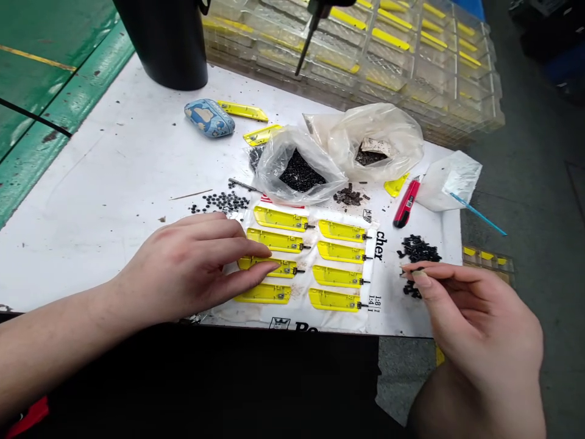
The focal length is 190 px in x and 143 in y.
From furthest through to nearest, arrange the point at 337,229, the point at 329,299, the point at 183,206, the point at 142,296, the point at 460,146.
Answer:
the point at 460,146 → the point at 337,229 → the point at 329,299 → the point at 183,206 → the point at 142,296

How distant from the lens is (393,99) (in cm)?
34.2

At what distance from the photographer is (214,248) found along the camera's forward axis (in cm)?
14.4

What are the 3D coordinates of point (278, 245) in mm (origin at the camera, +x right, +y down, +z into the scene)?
(-18, 45, 251)

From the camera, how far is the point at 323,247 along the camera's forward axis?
268 mm

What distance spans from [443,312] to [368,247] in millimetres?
125

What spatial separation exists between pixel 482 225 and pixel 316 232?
2.19 m

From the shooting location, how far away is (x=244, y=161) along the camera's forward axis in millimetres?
269

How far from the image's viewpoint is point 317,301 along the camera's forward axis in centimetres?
24.7

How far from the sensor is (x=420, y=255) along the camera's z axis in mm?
318

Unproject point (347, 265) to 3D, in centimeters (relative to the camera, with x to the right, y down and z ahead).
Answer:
(7.8, 8.7, 27.5)

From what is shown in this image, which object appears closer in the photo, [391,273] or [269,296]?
[269,296]

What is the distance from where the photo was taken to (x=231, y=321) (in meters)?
0.21

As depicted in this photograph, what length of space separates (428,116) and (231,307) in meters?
0.53

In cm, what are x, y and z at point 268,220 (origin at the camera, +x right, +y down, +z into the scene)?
(-3.2, 0.1, 25.5)

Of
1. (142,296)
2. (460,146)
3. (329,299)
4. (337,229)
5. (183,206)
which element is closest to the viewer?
(142,296)

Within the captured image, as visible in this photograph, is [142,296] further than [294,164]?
No

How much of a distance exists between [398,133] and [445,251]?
27.9 centimetres

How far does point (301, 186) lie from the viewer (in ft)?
0.92

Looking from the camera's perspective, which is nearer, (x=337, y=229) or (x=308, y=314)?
(x=308, y=314)

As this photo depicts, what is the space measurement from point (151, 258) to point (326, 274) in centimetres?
20.3

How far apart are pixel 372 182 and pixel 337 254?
0.573 feet

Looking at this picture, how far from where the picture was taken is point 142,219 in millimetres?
211
